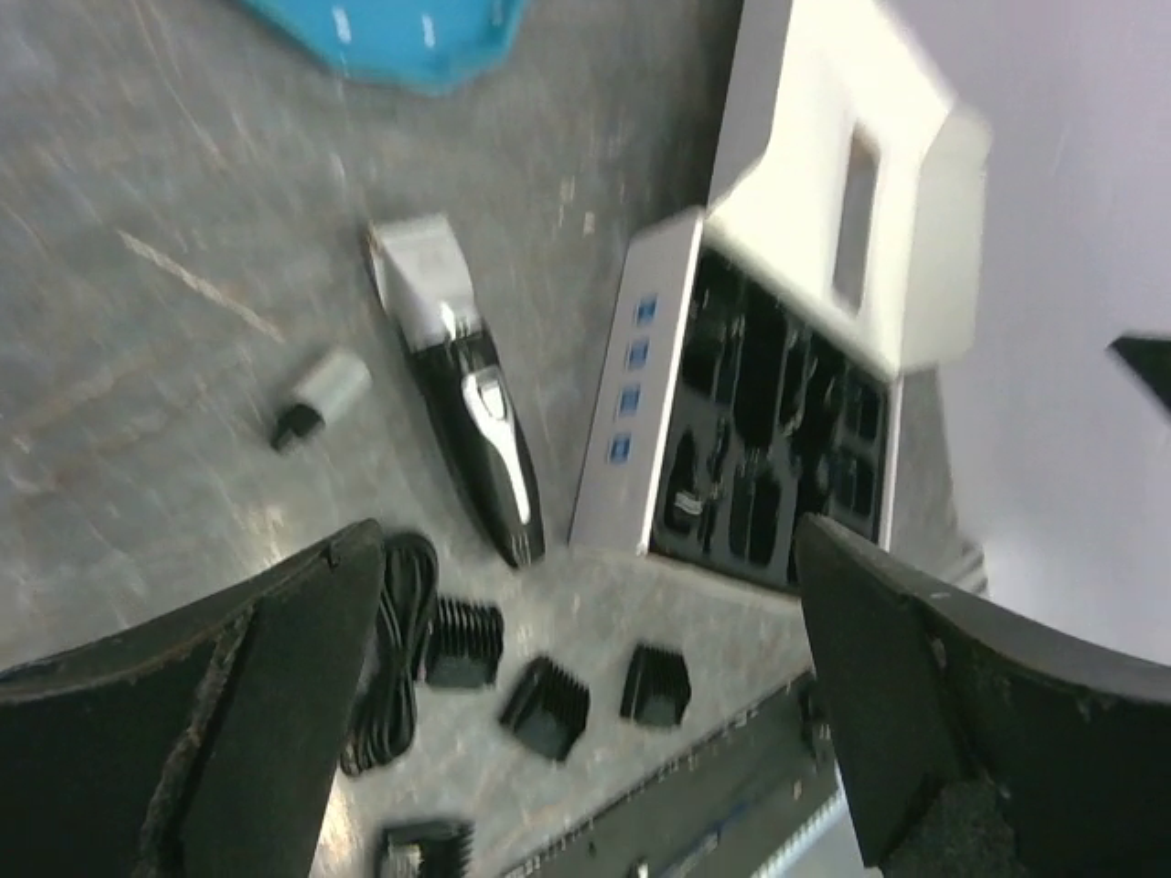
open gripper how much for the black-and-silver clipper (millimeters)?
~39 millimeters
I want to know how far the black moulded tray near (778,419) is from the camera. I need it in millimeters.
~490 millimeters
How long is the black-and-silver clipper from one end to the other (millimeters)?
~176 millimeters
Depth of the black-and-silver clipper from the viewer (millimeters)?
~335 millimeters
